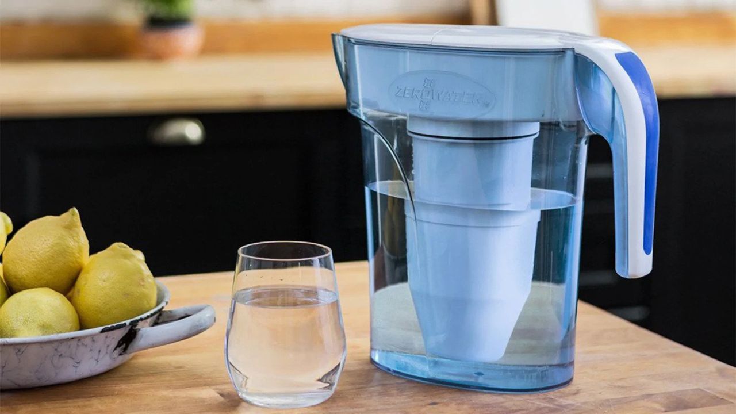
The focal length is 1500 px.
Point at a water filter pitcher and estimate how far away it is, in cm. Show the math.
Position in the image: (489, 192)
Endpoints: (475, 387), (504, 30)
Size in the image = √((504 − 475)² + (387 − 30)²) = 358 px
Real size ≈ 26.9 cm
Distance = focal length × real size / size in the image = 1500 × 26.9 / 358 = 112.7 cm
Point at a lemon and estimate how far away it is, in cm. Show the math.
Position in the image: (113, 287)
Endpoints: (79, 317), (144, 261)
Size in the image = √((144 − 79)² + (317 − 261)²) = 86 px
Real size ≈ 6.4 cm
Distance = focal length × real size / size in the image = 1500 × 6.4 / 86 = 111.6 cm
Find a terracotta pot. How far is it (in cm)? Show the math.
Position in the image: (171, 41)
Endpoints: (140, 42), (203, 38)
Size in the image = √((203 − 140)² + (42 − 38)²) = 63 px
Real size ≈ 11.4 cm
Distance = focal length × real size / size in the image = 1500 × 11.4 / 63 = 271.4 cm
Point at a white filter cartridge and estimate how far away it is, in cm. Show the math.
Position in the image: (470, 277)
Endpoints: (467, 359), (471, 207)
Size in the image = √((471 − 467)² + (359 − 207)²) = 152 px
Real size ≈ 11.4 cm
Distance = focal length × real size / size in the image = 1500 × 11.4 / 152 = 112.5 cm
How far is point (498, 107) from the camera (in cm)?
109.6
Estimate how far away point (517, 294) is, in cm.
112.9
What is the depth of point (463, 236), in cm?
112.2
